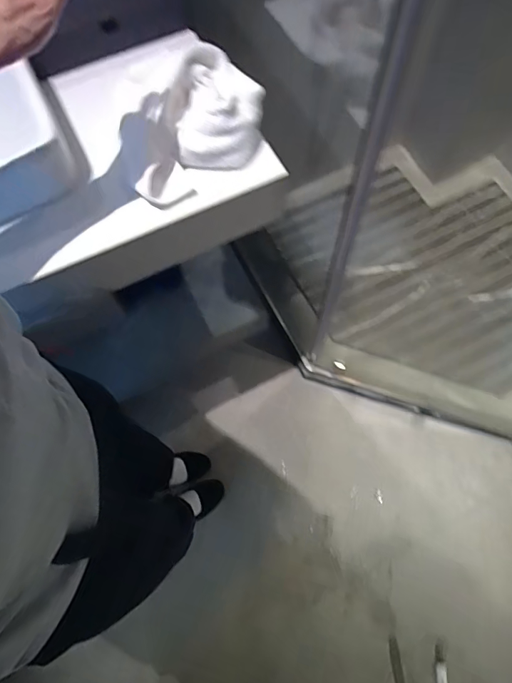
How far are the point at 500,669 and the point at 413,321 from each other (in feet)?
2.946

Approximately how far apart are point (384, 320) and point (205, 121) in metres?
0.931

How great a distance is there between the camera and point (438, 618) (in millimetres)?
1080

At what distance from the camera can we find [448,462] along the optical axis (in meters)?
1.192

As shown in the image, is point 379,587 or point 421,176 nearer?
point 379,587

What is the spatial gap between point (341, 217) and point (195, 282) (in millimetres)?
632

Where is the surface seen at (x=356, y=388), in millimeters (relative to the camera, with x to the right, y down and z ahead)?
(291, 138, 1246)

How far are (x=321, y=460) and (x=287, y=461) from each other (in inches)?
3.99

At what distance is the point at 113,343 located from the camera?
0.978m

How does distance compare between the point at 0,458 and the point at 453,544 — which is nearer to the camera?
the point at 0,458

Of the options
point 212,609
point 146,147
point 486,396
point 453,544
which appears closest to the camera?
point 146,147

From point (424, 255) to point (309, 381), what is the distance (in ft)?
1.874

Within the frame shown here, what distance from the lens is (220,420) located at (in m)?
1.260

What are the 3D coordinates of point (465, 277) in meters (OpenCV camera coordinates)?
(0.665, -0.203, 1.364)

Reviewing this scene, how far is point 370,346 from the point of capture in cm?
130.1

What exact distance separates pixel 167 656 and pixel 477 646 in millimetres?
749

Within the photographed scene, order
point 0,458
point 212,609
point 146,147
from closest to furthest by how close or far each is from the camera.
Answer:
point 0,458 → point 146,147 → point 212,609

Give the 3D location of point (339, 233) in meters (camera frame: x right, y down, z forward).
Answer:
(0.275, -0.357, 1.420)

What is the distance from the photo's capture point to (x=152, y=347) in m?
1.000

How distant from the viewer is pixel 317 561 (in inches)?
44.58

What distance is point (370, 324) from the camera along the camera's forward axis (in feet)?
4.353

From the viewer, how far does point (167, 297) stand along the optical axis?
1007mm

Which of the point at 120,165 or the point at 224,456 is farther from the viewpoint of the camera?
the point at 224,456
